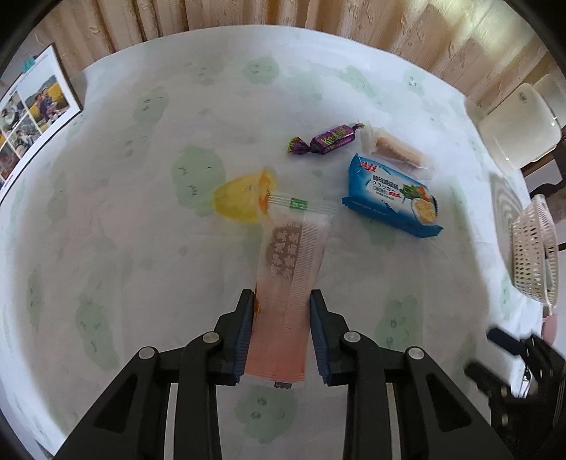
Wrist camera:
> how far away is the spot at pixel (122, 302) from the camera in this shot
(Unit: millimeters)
It's 131 mm away.
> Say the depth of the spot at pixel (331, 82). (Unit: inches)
Close to 8.1 in.
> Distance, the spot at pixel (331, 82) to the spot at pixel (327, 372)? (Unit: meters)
Best guess: 0.276 m.
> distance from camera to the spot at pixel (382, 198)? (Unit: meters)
0.149 m, roughly.
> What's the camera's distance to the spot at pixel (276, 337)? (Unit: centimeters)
11.0 cm.
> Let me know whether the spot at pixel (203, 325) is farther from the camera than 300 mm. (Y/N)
N
